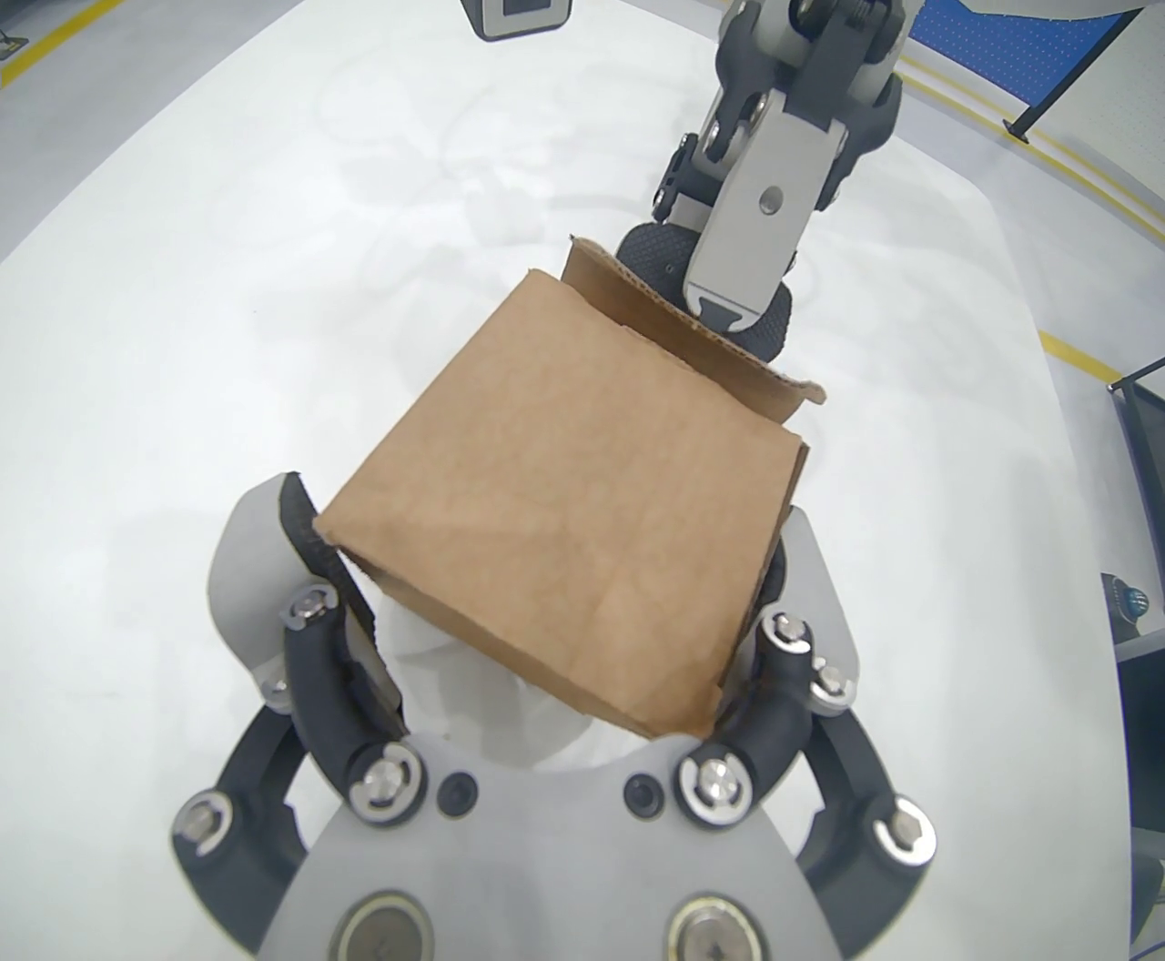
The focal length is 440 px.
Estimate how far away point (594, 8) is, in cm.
33.1
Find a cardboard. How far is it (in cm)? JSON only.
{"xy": [580, 501], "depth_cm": 8.8}
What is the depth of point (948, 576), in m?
0.208
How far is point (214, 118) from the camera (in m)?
0.208
